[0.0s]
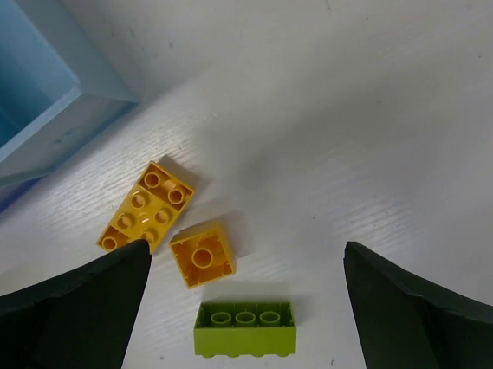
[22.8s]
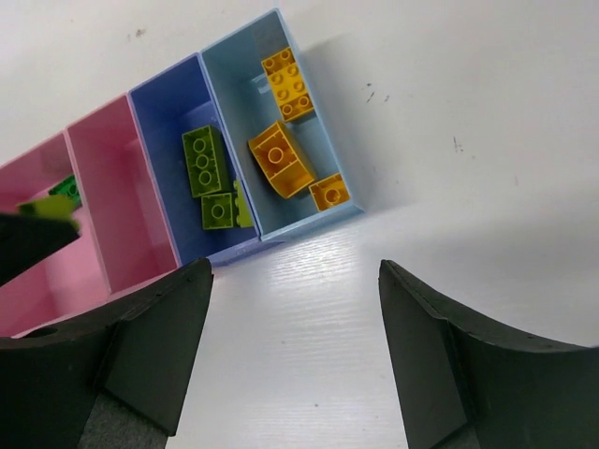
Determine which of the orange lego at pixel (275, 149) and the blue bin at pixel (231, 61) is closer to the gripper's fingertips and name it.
the orange lego
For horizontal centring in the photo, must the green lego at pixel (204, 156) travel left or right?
right
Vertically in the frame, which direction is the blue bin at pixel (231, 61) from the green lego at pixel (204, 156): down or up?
up
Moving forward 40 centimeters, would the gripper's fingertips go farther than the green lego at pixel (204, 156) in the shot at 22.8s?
yes
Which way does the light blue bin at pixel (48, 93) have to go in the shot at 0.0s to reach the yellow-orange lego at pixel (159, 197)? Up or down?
down
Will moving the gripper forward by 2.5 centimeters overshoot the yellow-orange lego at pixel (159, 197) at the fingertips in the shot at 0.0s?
no
